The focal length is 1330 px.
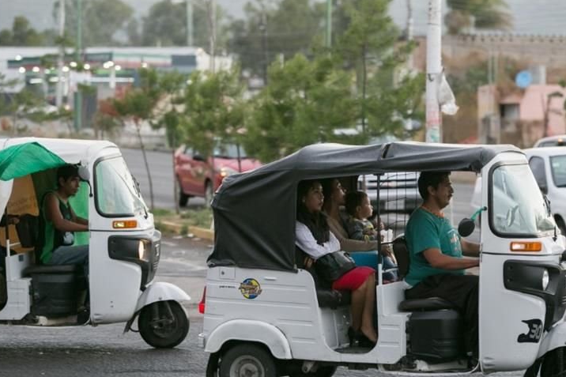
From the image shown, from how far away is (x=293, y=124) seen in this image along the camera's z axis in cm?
2354

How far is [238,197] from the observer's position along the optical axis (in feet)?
32.4

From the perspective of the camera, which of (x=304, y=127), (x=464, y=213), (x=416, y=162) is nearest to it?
(x=416, y=162)

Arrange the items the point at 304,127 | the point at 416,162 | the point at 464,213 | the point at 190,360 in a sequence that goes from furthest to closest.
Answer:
1. the point at 464,213
2. the point at 304,127
3. the point at 190,360
4. the point at 416,162

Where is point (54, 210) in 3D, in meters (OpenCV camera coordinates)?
(-2.14, 0.21, 12.56)

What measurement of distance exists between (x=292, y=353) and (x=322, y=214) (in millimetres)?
1115

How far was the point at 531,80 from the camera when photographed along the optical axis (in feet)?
212

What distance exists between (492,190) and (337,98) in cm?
1418

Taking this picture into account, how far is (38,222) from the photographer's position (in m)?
12.8

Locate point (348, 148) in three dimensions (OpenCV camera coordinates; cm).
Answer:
(47, -29, 958)

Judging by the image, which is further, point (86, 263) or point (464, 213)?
point (464, 213)

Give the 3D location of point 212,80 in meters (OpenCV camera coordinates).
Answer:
(-1.46, -2.24, 27.55)

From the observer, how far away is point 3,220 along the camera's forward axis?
41.6ft

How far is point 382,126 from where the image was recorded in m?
23.1

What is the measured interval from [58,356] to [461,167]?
190 inches

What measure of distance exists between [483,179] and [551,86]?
54566 mm

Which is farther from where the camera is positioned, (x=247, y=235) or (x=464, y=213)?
(x=464, y=213)

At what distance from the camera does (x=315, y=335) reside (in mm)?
9472

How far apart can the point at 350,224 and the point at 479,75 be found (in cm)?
6041

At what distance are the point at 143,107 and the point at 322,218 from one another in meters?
20.0

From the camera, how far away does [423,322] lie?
361 inches

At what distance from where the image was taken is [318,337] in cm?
946

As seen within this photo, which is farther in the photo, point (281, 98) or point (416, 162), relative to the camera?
point (281, 98)
